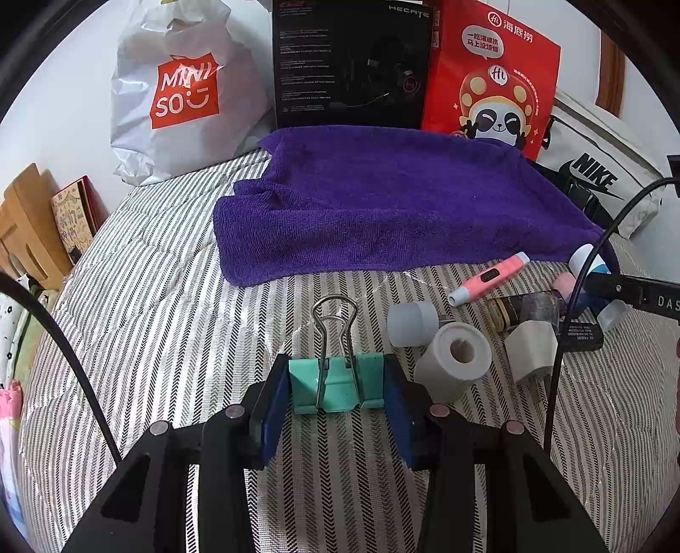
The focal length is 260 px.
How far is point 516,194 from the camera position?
253mm

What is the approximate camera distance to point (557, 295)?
14.5 centimetres

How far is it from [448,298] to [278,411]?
116 mm

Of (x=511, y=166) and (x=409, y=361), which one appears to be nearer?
(x=409, y=361)

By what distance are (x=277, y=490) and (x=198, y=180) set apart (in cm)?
32.0

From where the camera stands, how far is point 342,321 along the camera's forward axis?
143 mm

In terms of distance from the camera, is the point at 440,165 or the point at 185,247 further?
the point at 440,165

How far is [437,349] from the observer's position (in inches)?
3.92

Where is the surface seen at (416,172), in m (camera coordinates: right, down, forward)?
(0.089, -0.137, 0.258)

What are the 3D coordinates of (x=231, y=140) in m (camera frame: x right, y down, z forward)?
(-0.133, -0.197, 0.271)

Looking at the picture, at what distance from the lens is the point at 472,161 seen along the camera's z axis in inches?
11.45

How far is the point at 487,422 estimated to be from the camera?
0.104 meters

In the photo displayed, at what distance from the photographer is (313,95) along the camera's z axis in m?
0.270

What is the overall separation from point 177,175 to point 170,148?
47 millimetres

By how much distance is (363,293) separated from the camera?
0.511 ft

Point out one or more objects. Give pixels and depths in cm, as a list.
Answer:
- grey spool (454, 362): 9.6 cm
- purple towel (382, 199): 21.6 cm
- teal binder clip (335, 383): 10.7 cm
- striped bed (127, 297): 15.2 cm

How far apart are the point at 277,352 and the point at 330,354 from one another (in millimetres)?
27

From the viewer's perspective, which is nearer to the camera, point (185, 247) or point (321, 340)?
point (321, 340)
